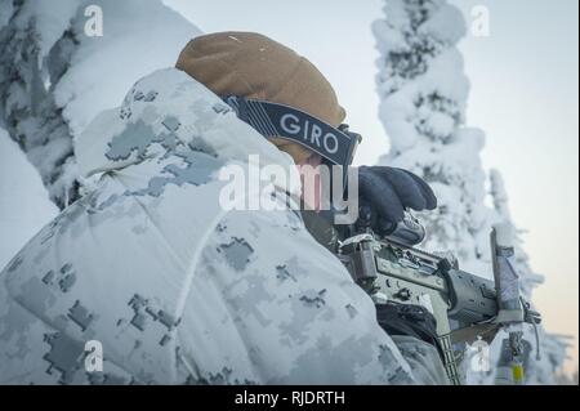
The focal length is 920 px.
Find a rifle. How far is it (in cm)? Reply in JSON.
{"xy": [442, 287], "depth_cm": 144.6}
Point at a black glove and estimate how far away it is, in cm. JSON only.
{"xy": [389, 197], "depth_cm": 131.7}
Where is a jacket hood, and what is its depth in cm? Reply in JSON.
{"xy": [170, 128], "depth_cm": 108.9}
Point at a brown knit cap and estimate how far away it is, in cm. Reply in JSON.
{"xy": [262, 76], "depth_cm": 118.6}
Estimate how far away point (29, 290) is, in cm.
102.6
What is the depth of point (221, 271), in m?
0.986
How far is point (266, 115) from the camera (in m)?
1.165
